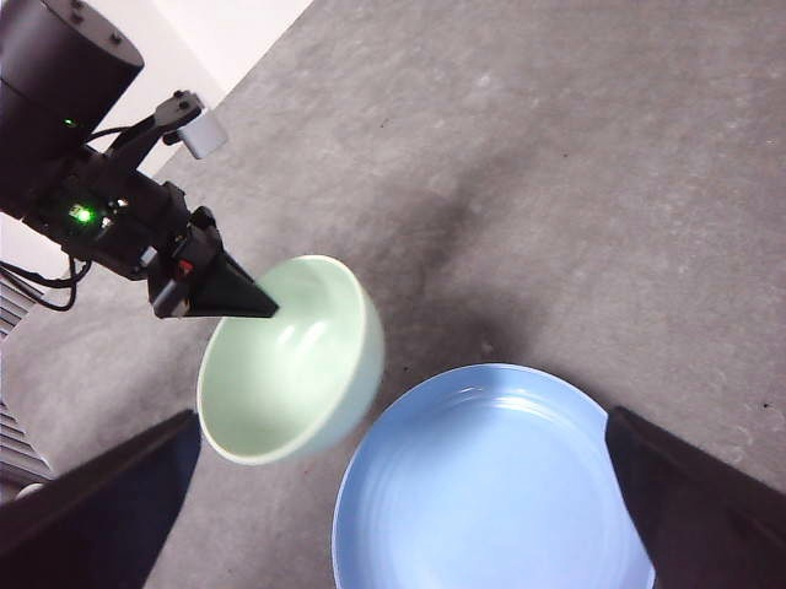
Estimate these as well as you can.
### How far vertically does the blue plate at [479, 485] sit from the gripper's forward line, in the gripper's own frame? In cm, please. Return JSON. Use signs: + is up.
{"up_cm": -17.7}

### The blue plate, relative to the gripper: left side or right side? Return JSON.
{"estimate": "right"}

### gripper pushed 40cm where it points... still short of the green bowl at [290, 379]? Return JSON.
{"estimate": false}

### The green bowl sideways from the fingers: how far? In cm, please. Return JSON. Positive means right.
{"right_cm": -8.0}

